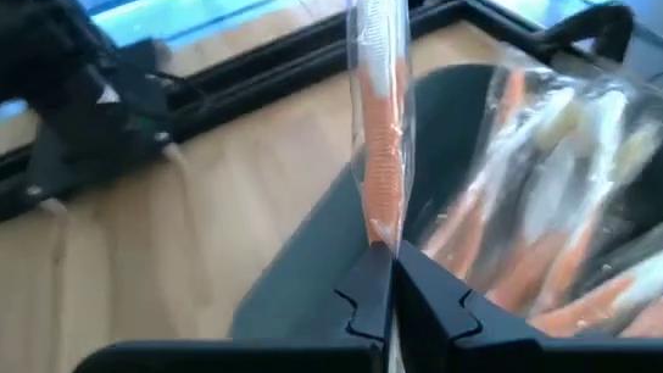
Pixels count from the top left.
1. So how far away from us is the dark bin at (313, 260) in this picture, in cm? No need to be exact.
The camera is 17 cm from the dark bin at (313, 260).
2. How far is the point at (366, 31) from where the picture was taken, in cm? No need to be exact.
Its depth is about 11 cm.
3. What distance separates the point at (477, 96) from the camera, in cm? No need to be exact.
About 20 cm from the camera.
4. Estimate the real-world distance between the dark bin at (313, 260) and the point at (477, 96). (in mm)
118 mm
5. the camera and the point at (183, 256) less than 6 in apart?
No
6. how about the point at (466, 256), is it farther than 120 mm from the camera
Yes
